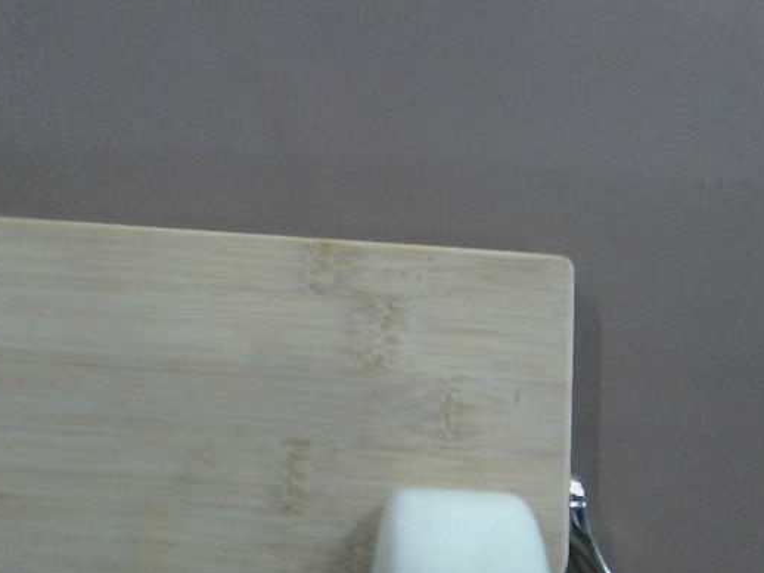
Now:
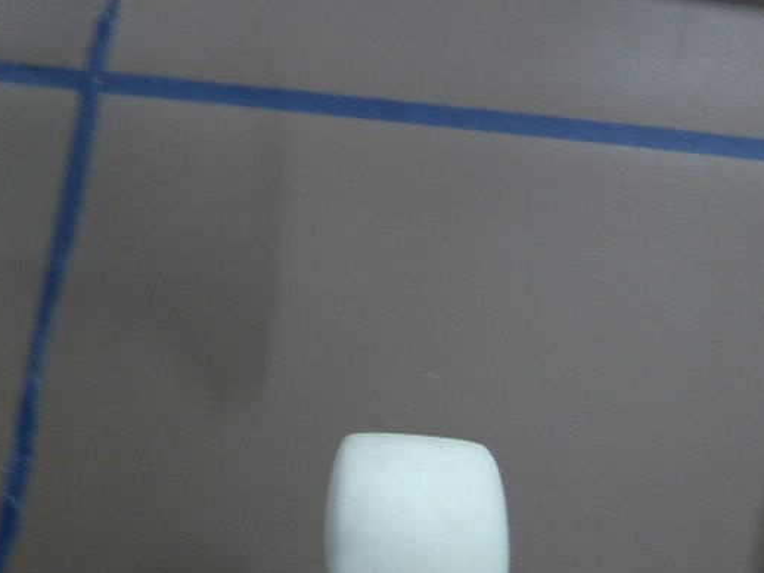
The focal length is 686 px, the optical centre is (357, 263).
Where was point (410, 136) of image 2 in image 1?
out of view
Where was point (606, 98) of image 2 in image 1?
out of view
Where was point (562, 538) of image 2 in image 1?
out of view
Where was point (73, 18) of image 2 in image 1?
out of view
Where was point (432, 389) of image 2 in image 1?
out of view
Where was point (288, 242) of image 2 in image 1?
out of view
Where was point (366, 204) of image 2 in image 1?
out of view
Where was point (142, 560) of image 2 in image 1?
out of view
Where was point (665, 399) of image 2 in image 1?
out of view
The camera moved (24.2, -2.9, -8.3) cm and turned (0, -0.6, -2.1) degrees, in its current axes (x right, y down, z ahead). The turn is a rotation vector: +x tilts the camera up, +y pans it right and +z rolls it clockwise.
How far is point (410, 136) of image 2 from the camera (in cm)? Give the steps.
In image 1: out of view, so can't triangulate
Depth by eye ≈ 29.4 cm
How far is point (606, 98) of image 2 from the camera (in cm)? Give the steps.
In image 1: out of view, so can't triangulate
Depth by eye ≈ 29.7 cm
